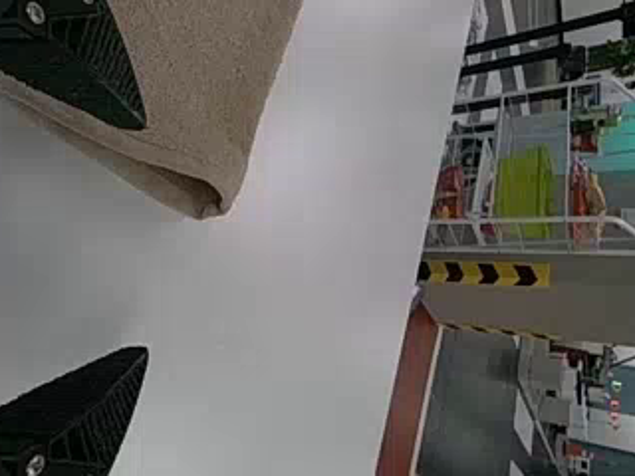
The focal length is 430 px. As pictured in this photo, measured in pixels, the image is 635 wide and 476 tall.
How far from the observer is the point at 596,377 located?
9262 millimetres

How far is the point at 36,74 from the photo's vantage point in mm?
154

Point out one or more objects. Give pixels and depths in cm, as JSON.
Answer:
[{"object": "towel", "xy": [197, 80], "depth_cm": 28.5}]

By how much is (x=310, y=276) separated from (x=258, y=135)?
0.14m

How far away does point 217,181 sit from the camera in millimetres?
261

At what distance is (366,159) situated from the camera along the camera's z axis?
504 mm

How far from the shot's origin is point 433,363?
3.20m

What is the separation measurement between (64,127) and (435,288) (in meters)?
2.66

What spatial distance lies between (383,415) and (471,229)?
1.90 metres

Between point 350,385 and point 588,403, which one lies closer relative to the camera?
point 350,385

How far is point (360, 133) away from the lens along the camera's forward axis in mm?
491

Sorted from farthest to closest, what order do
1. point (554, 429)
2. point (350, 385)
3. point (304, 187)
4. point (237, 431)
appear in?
point (554, 429), point (350, 385), point (304, 187), point (237, 431)

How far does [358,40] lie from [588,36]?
10.13 metres

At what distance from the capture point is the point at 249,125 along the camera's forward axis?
0.32m

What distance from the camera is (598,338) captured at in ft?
8.33

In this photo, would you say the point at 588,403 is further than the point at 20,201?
Yes

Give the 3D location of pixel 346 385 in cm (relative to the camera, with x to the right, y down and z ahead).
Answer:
(3.1, 16.0, 46.5)

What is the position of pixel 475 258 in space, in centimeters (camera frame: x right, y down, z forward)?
(86.1, 11.4, 235.3)
